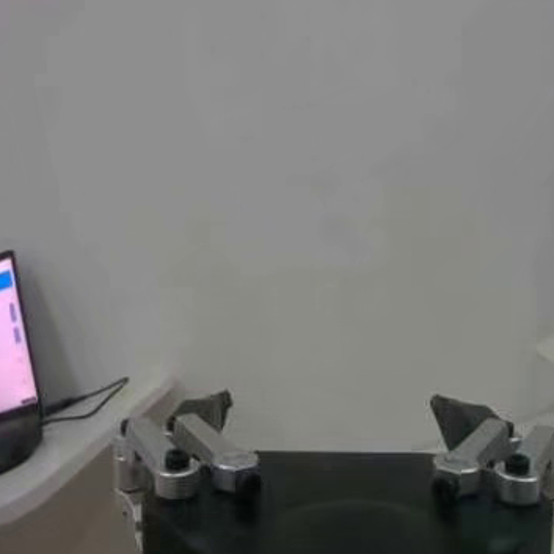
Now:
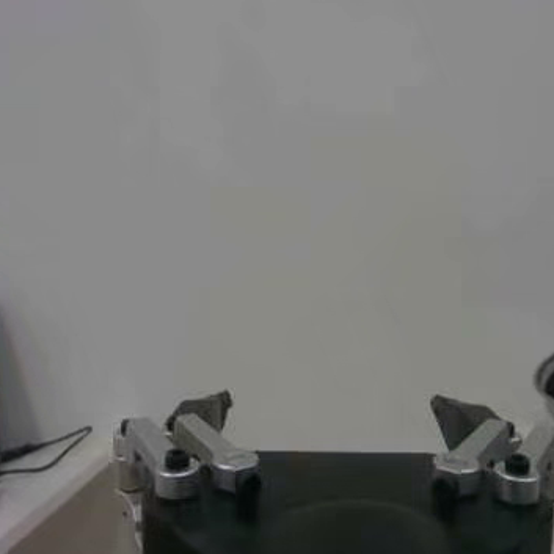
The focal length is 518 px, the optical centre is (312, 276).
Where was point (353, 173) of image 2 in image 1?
[371, 110]
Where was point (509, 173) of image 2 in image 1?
[531, 100]
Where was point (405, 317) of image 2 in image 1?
[430, 254]
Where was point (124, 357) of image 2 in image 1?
[154, 309]
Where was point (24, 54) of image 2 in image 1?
[32, 11]
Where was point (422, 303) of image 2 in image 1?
[447, 239]
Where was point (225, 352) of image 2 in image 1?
[252, 299]
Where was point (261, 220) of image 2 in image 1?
[280, 165]
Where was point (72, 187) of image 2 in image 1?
[91, 144]
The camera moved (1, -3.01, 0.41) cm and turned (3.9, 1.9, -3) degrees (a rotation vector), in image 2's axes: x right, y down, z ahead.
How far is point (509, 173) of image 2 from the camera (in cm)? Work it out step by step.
In image 1: (531, 100)
Lens distortion: small
With the camera's turn undone = (531, 100) rotated by (-3.9, -1.9, 3) degrees = (515, 151)
Parallax in y = 151 − 173 = -22 px
Pixels from centre = 151 − 276 = -125 px
Depth = (focal length × move down − pixels from centre × move ahead) / parallax = (518 × (-3.01) − (-125) × 0.41) / (-22) = (-1559.18 − (-51.25)) / (-22) = -1507.93 / (-22) = 68.5 cm
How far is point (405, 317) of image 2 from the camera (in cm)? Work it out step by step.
In image 1: (430, 254)
Lens distortion: small
With the camera's turn undone = (430, 254) rotated by (-3.9, -1.9, 3) degrees = (412, 295)
Parallax in y = 295 − 317 = -22 px
Pixels from centre = 295 − 276 = 19 px
Depth = (focal length × move down − pixels from centre × move ahead) / parallax = (518 × (-3.01) − 19 × 0.41) / (-22) = (-1559.18 − 7.79) / (-22) = -1566.97 / (-22) = 71.2 cm
